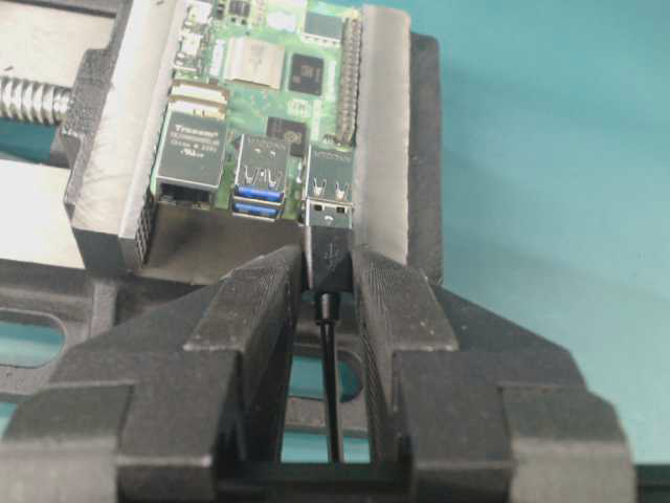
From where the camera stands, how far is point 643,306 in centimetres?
25.5

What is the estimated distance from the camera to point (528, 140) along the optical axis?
0.920 ft

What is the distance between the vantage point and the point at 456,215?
10.08 inches

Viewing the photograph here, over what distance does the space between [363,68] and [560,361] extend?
5.39 inches

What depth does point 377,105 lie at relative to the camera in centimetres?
20.0

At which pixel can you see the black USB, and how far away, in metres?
(330, 248), 0.171 metres

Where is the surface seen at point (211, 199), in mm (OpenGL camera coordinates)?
(-30, 15, -170)

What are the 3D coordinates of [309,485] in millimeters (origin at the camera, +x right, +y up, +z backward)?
(-3, -27, -82)

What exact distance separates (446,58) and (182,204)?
164 millimetres

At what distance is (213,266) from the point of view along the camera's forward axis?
187 millimetres

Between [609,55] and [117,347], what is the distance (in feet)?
0.959

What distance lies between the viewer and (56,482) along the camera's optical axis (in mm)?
70

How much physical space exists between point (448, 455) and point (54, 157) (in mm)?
175

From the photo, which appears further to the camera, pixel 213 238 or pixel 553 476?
pixel 213 238

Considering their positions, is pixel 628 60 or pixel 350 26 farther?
pixel 628 60

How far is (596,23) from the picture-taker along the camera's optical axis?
0.323 metres

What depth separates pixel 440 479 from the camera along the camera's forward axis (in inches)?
2.87

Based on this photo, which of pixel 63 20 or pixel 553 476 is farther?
pixel 63 20
